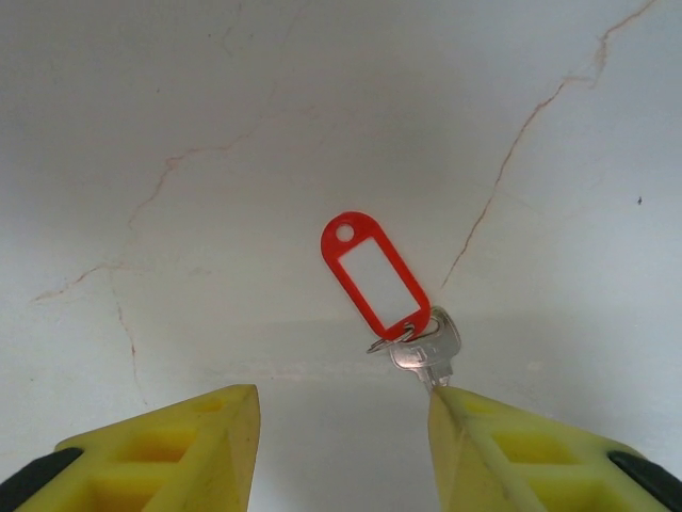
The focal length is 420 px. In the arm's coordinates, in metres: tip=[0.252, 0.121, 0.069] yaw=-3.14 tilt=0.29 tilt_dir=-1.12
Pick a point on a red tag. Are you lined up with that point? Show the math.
Red tag: at (358, 251)
Going straight down, the gripper lands at: (364, 319)
Offset right in the image ≈ -0.002 m
Offset up in the image ≈ 0.025 m
Image right, in the arm's axes = (cos(yaw), sin(yaw)) = (cos(-3.14), sin(-3.14)) = (-1.000, -0.002)
Image up, in the arm's axes = (-sin(yaw), cos(yaw)) = (0.002, -1.000)
Move = offset right × image right + offset up × image up = -0.002 × (-1.000, -0.002) + 0.025 × (0.002, -1.000) = (0.002, -0.025) m
New position = tip + move = (0.252, 0.121) + (0.002, -0.025) = (0.254, 0.096) m
Distance to move = √(0.002² + (-0.025)²) = 0.025 m
Lined up (within 0.02 m)? 0.025 ≥ 0.02, so no
